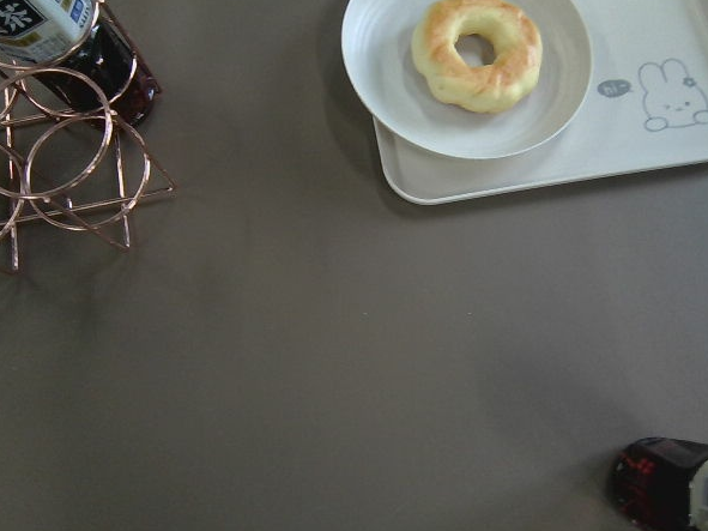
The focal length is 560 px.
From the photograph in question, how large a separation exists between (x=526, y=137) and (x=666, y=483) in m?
0.26

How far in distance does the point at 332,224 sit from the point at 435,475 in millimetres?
199

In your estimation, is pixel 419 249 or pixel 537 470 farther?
pixel 419 249

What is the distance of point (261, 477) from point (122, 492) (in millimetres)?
97

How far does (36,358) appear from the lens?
41.5 cm

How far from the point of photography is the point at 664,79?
0.46m

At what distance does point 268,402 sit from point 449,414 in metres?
0.13

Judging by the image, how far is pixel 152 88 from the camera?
45.5cm

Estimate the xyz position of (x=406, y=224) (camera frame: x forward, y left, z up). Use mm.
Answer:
(436, -41, 32)

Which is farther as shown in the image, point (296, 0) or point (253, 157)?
point (296, 0)

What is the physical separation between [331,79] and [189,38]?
0.13 meters

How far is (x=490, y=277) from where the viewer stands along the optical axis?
423mm

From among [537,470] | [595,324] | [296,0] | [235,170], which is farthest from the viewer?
[296,0]

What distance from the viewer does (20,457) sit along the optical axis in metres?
0.40

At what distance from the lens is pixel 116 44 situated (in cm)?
38.9

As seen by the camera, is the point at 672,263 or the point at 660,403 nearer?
the point at 660,403

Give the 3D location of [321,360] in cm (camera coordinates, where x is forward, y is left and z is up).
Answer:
(41.0, 2.4, -7.0)

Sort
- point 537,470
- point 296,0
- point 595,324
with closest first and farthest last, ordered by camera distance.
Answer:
point 537,470, point 595,324, point 296,0

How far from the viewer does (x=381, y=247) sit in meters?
0.43

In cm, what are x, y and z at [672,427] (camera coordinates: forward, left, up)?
(39.2, -22.6, -11.5)

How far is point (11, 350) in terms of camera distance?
41.7 cm

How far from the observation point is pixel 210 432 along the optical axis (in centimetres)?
39.9

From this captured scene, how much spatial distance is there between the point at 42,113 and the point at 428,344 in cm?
35.2
